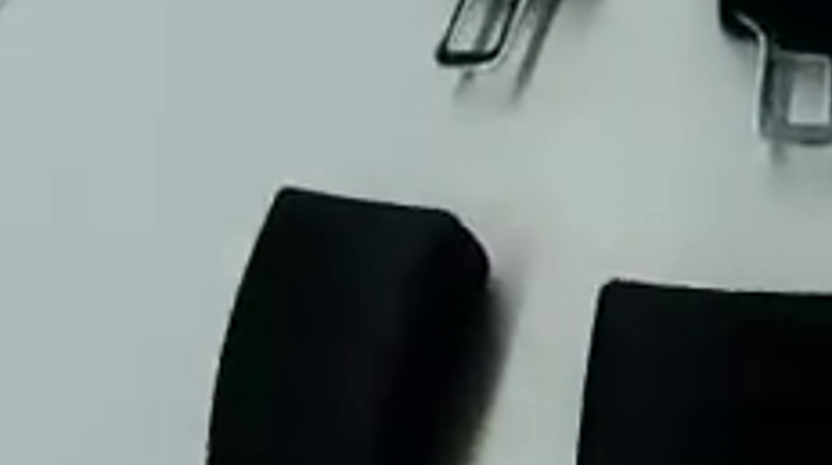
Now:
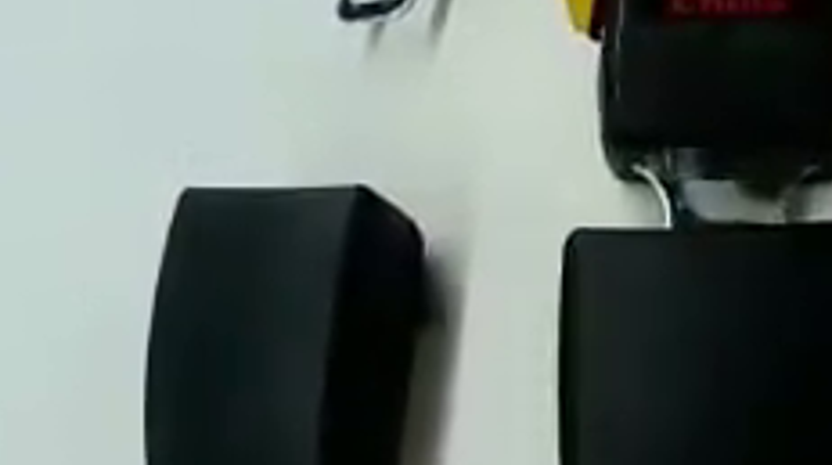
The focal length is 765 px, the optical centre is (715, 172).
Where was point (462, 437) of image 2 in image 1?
[498, 439]
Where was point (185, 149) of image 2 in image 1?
[272, 142]
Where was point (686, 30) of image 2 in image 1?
moved
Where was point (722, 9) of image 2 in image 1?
moved
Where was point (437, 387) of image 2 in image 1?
[482, 393]
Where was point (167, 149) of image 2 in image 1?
[260, 151]
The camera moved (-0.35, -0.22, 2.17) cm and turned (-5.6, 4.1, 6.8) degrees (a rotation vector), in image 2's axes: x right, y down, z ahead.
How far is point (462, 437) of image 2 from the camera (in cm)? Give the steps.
In image 1: (498, 439)
Lens distortion: too large to triangulate
Depth by eye ≈ 13.7 cm
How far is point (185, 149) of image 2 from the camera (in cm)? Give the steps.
In image 1: (272, 142)
Lens distortion: too large to triangulate
Depth by eye ≈ 16.9 cm
